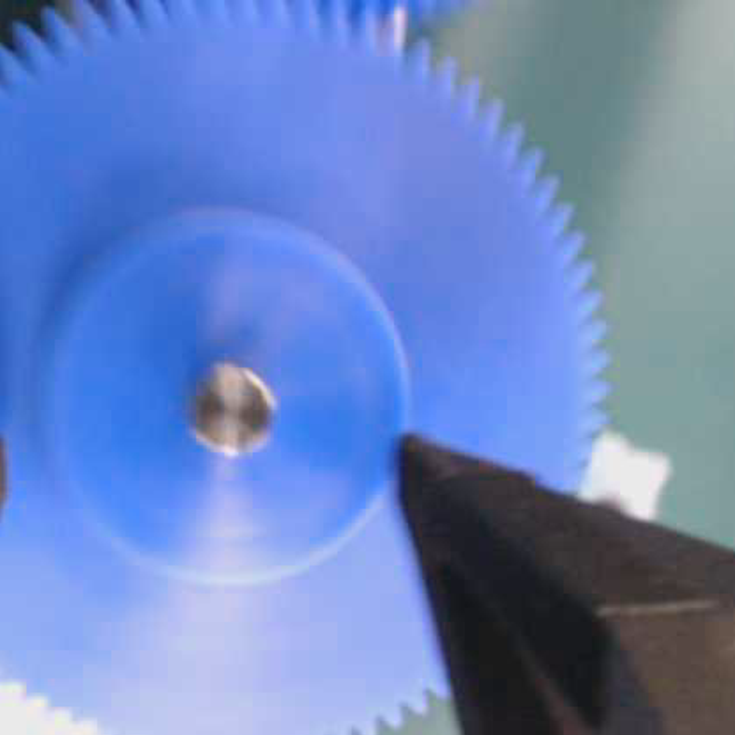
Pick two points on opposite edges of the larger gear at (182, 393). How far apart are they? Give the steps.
Physical span ≈ 12.7 cm
Endpoints: (5, 673), (399, 53)
Span in the image = √((399 - 5)² + (673 - 53)²) = 735 px
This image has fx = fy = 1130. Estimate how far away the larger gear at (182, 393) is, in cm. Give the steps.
Depth = focal length · physical span / span in the image = 1130 · 12.7 / 735 = 19.5 cm
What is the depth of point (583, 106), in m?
0.256
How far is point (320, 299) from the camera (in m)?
0.185
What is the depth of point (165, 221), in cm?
18.3
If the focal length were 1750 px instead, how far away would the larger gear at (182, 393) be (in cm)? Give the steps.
Depth = focal length · physical span / span in the image = 1750 · 12.7 / 735 = 30.2 cm
